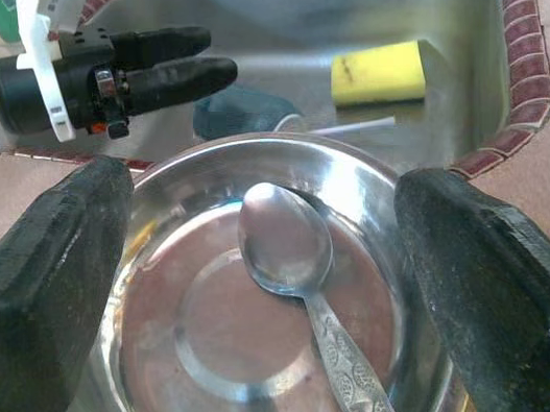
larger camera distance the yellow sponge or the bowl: the yellow sponge
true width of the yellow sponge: 0.090 meters
